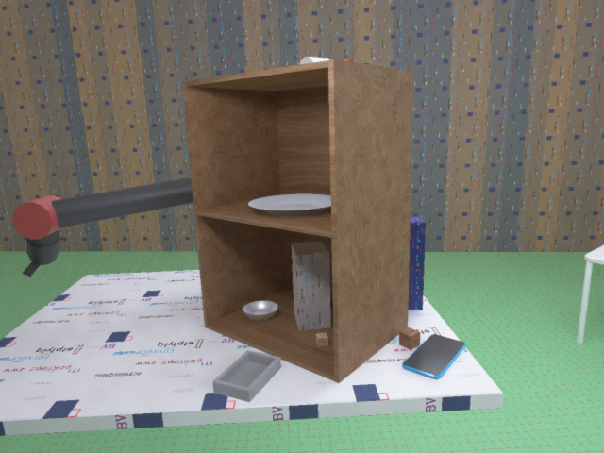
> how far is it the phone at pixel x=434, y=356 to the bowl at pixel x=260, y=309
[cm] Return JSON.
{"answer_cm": 40.7}
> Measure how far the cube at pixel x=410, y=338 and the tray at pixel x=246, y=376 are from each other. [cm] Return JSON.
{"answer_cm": 31.8}
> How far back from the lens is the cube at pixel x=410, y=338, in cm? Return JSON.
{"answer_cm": 84.2}
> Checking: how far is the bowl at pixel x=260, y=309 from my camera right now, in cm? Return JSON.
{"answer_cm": 101.9}
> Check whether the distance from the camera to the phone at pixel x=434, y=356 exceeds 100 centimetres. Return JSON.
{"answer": false}
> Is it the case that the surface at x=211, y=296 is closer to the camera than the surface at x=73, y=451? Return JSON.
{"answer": true}
